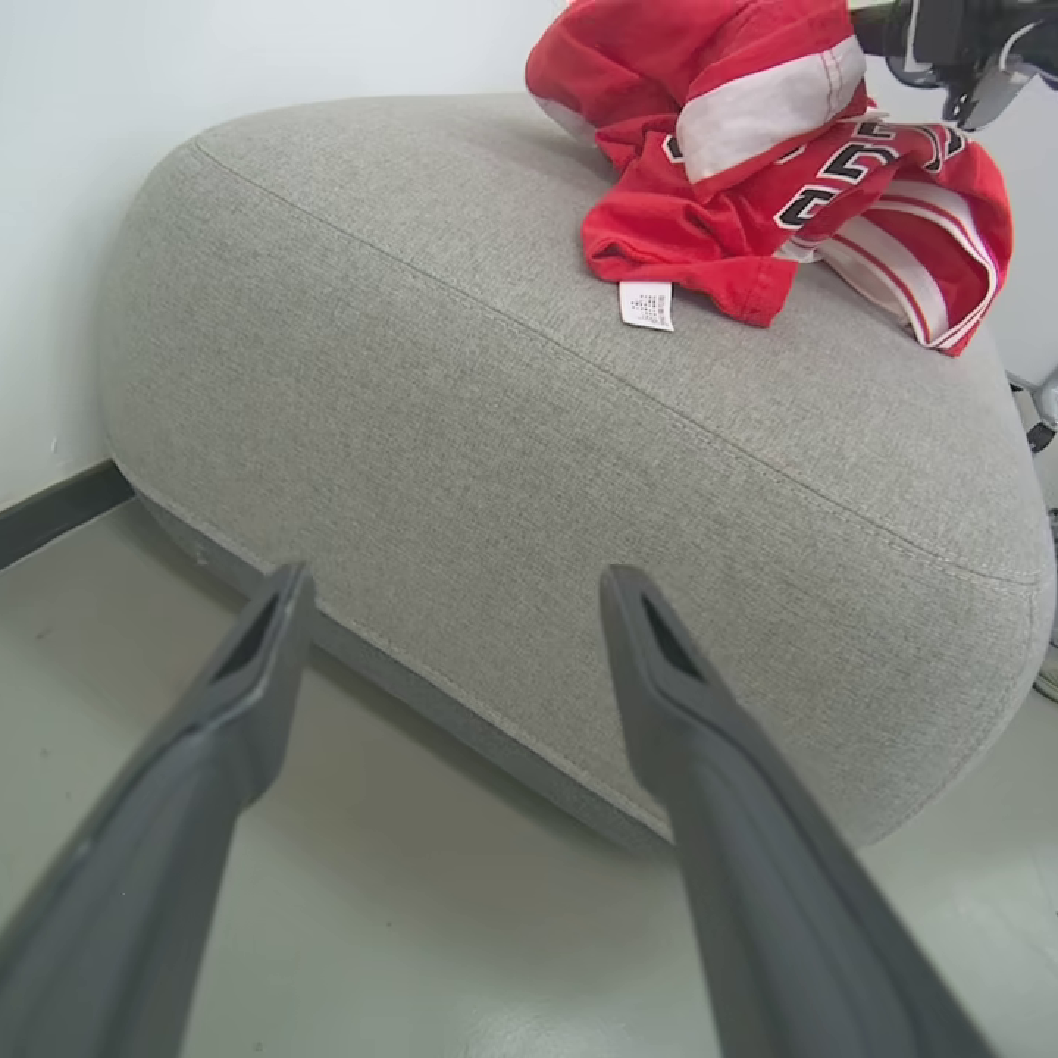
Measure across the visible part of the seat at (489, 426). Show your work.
Real size ~ 51.9 cm
Endpoints: (114, 240), (1025, 693)
Size in pixels = sqrt((1025 - 114)**2 + (693 - 240)**2) = 1017 px
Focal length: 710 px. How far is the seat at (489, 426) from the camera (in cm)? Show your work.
Depth = focal length * real size / size in pixels = 710 * 51.9 / 1017 = 36.2 cm
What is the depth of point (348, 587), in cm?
41.4
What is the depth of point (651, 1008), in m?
0.438
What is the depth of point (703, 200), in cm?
35.9
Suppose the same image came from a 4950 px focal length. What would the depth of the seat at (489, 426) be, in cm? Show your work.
Depth = focal length * real size / size in pixels = 4950 * 51.9 / 1017 = 252.6 cm
